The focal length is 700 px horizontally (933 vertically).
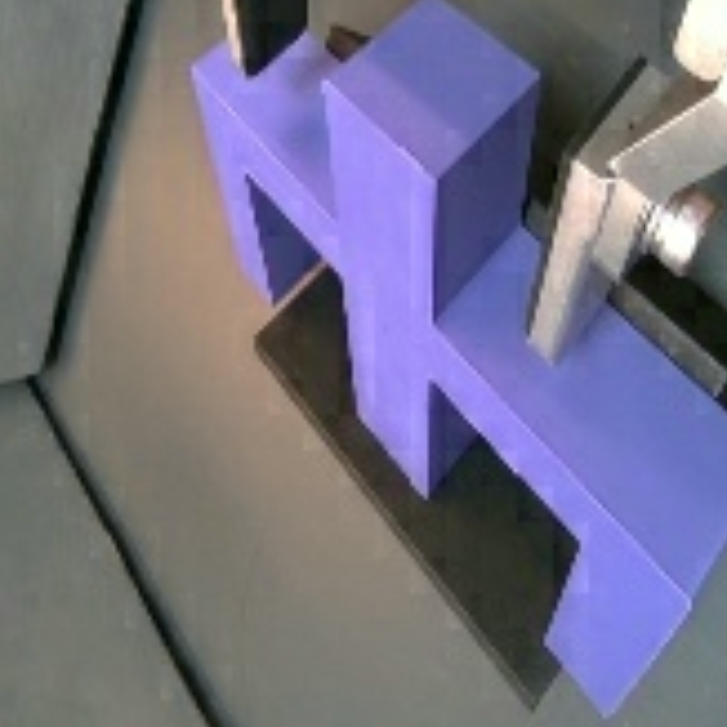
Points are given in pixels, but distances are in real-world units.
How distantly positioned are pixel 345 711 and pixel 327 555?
46 mm

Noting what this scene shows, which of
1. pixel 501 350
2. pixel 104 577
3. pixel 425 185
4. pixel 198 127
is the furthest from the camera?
pixel 104 577

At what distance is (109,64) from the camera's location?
31.3cm

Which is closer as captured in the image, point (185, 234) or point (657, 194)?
point (657, 194)

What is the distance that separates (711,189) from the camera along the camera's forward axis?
0.18 metres

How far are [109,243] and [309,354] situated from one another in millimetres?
163

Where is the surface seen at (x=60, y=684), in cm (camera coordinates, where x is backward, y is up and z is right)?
(-32.9, -11.2, -14.1)

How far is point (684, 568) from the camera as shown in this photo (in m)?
0.12

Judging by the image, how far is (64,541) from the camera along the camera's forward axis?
0.35 metres

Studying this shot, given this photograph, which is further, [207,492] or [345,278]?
[207,492]

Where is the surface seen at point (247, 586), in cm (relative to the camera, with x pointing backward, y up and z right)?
(-30.3, -7.1, -5.0)

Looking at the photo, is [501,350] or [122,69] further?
[122,69]

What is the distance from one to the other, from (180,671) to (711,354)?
0.899ft

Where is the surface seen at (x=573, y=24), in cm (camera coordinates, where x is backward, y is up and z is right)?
(-19.7, 7.4, 6.1)

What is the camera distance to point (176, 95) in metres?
0.30

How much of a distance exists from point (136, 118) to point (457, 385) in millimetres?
229

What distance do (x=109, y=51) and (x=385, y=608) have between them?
0.22 metres

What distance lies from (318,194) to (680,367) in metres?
0.09

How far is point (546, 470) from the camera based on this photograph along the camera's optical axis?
14.1 centimetres

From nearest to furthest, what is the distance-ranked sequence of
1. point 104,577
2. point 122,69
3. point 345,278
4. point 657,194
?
1. point 657,194
2. point 345,278
3. point 122,69
4. point 104,577

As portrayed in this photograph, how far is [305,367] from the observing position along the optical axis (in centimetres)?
22.7

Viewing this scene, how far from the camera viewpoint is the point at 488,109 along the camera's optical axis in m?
0.13

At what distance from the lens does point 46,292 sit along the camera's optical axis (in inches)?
14.06
